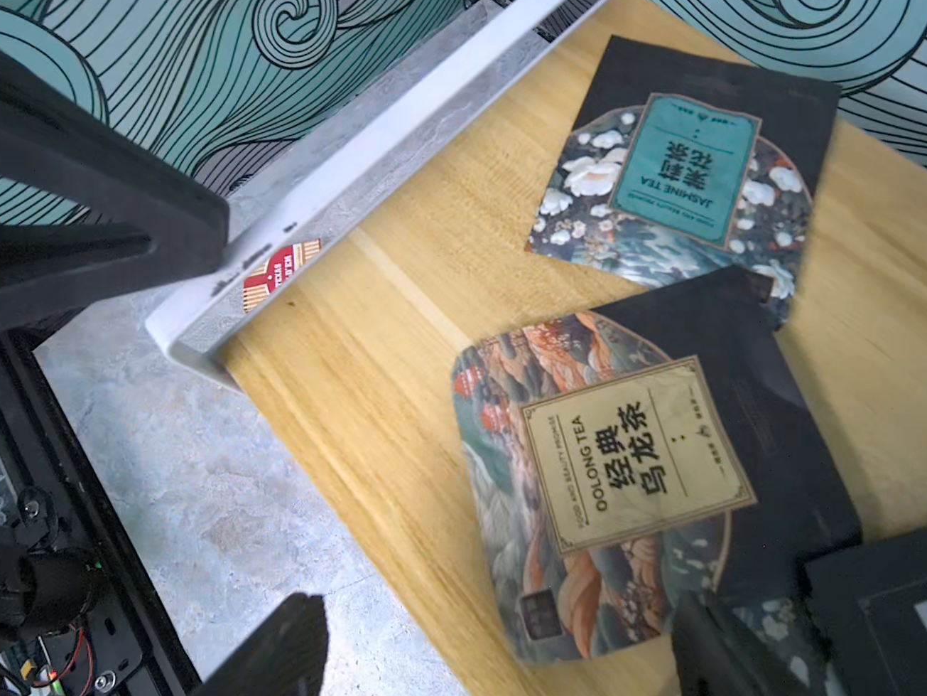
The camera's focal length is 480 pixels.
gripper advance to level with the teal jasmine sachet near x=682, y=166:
10.3 cm.
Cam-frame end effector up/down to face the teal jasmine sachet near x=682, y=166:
Up.
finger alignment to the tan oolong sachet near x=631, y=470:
Right: 3.7 cm, then up: 0.2 cm.
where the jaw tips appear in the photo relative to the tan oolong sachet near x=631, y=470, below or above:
Below.
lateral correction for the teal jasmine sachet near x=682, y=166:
Right.
